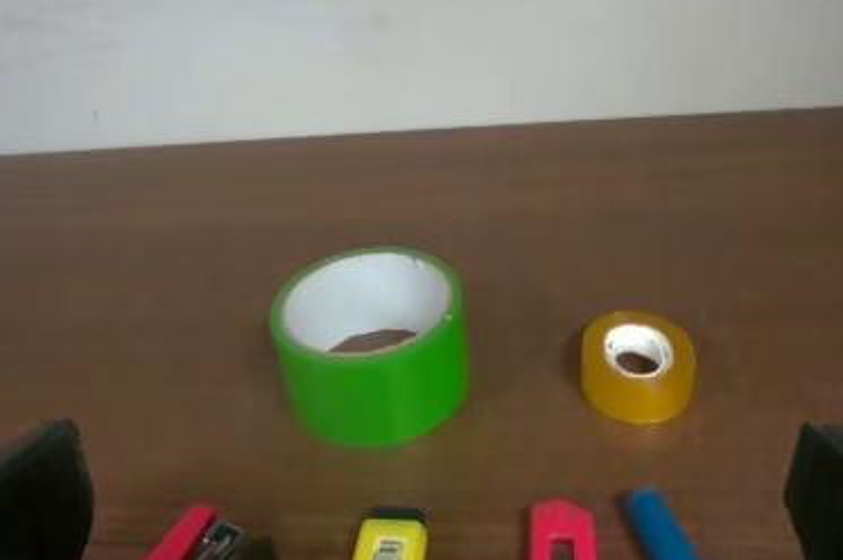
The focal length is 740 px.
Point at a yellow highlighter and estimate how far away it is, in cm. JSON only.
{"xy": [389, 543], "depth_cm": 26.8}
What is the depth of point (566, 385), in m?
0.353
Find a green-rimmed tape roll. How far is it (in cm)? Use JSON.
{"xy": [374, 396], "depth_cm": 31.4}
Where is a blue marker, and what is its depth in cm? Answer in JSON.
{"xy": [661, 538], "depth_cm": 26.4}
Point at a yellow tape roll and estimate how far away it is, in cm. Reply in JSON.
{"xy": [645, 396], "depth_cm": 32.2}
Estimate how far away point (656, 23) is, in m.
0.584
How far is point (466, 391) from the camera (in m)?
0.353
